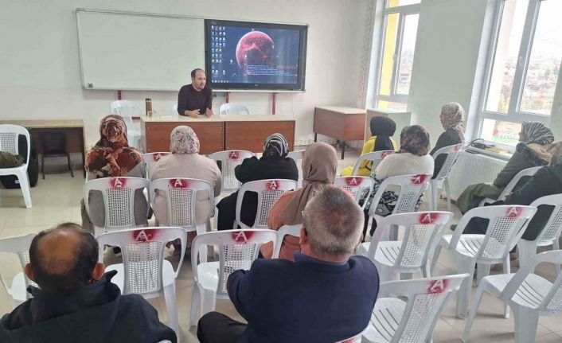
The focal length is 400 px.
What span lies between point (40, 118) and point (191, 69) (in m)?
2.21

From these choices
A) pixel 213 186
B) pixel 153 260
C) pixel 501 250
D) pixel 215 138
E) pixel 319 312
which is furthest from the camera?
pixel 215 138

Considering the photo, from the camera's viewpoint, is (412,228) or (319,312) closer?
(319,312)

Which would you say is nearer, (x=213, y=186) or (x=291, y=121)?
(x=213, y=186)

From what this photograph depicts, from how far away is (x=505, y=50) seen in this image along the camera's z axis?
466cm

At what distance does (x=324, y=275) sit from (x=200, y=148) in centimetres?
361

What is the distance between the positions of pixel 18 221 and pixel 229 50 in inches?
151

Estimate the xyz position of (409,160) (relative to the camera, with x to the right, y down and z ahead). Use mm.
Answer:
(972, -84, 3055)

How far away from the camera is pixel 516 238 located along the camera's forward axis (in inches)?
93.5

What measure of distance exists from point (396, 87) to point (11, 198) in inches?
220

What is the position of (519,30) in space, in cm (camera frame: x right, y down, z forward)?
(266, -157, 450)

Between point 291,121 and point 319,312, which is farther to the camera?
point 291,121

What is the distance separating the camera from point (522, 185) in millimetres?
3535

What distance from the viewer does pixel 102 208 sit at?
270 cm

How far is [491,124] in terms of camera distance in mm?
4934

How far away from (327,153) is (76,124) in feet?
13.6

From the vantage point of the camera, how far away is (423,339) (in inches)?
64.7

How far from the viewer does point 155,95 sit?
242 inches

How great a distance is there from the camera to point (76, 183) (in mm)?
4891

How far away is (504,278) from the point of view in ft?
7.20

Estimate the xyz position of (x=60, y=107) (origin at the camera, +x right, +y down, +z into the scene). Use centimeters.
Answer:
(-309, -89, 565)

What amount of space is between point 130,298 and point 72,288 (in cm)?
16

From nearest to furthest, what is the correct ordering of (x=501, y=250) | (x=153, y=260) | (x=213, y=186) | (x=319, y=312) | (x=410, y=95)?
(x=319, y=312), (x=153, y=260), (x=501, y=250), (x=213, y=186), (x=410, y=95)
